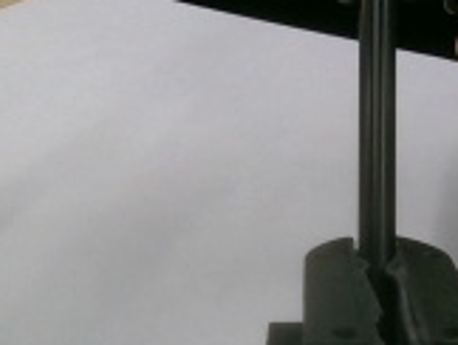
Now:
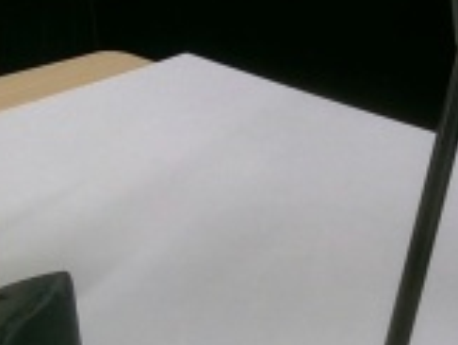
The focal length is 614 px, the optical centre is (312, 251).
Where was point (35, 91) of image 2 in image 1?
out of view
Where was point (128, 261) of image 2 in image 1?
[16, 221]
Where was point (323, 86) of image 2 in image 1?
[247, 11]
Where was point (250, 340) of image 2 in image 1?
[162, 297]
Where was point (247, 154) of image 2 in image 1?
[154, 87]
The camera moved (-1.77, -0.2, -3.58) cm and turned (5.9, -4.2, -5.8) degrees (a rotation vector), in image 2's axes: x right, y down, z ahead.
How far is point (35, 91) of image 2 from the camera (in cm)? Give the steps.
In image 1: out of view, so can't triangulate
Estimated depth: about 54.4 cm
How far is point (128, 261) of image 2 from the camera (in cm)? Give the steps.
In image 1: (16, 221)
Lens distortion: small
Without the rotation = (16, 221) rotated by (-5.9, 4.2, 5.8) degrees = (71, 258)
Disparity in x = 71 - 128 = -57 px
Pixels from centre = 71 - 312 = -241 px
Depth = (focal length * move right - pixels from centre * move ahead) / disparity = (614 * (-1.77) - (-241) * (-3.58)) / (-57) = (-1086.78 - 862.78) / (-57) = -1949.56 / (-57) = 34.2 cm
